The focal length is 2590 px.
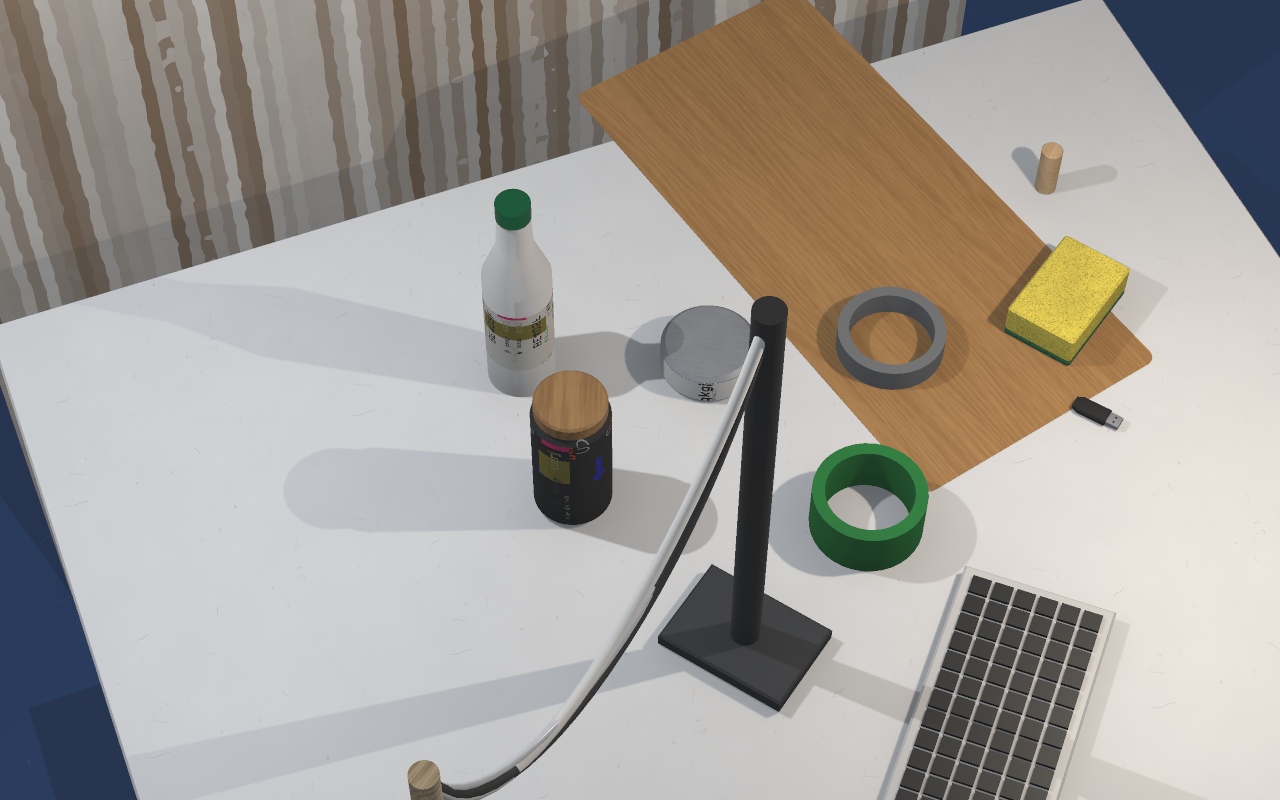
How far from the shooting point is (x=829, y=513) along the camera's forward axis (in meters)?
2.146

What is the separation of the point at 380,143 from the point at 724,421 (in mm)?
1025

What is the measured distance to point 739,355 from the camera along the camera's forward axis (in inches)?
88.79

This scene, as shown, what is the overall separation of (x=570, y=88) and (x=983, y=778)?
3.355 feet

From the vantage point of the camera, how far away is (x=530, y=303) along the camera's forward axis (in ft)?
7.102

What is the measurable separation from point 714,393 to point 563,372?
0.193 m

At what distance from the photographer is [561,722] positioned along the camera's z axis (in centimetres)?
177.7

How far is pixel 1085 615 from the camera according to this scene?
6.979ft

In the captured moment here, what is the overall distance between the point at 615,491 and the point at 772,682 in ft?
0.763

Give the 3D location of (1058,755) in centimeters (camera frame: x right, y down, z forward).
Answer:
(33.2, 28.2, 205.3)

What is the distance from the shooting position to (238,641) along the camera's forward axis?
83.80 inches

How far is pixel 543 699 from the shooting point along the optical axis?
2.099 meters

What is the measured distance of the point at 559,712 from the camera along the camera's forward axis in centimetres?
178.1

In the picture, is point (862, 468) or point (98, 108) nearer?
point (862, 468)

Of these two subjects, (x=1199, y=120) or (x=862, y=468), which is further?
(x=1199, y=120)

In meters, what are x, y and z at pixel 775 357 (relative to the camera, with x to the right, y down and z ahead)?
(0.094, -0.029, 1.787)

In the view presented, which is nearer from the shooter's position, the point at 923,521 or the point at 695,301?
the point at 923,521

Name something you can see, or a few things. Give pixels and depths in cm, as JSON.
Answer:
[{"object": "USB stick", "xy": [1096, 412], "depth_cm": 225.4}, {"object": "sponge", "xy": [1066, 300], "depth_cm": 229.0}]
